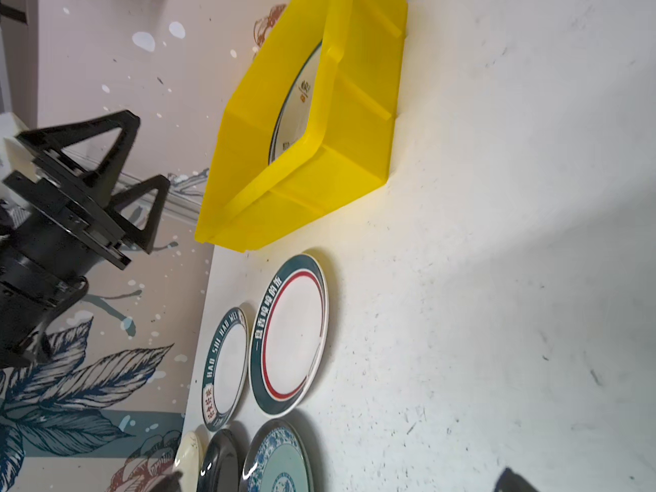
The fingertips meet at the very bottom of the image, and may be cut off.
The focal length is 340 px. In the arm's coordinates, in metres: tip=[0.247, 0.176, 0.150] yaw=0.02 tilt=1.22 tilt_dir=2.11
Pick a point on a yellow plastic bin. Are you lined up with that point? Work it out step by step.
Yellow plastic bin: pixel (261, 199)
Spot straight below the gripper: (562, 487)
Gap right in the picture ≈ -0.206 m
Gap up in the picture ≈ 0.276 m
Picture right, in the arm's axes = (cos(yaw), sin(yaw)) = (cos(0.02), sin(0.02)) = (1.000, 0.020)
Picture up, in the arm's axes = (-sin(yaw), cos(yaw)) = (-0.020, 1.000)
Move = gap right * picture right + gap up * picture up = -0.206 * (1.000, 0.020) + 0.276 * (-0.020, 1.000) = (-0.212, 0.272) m
Target = tip + move = (0.247, 0.176) + (-0.212, 0.272) = (0.035, 0.448) m
Distance to move = sqrt((-0.212)^2 + 0.272^2) = 0.345 m
Lined up (within 0.02 m)? 0.345 >= 0.02, so no
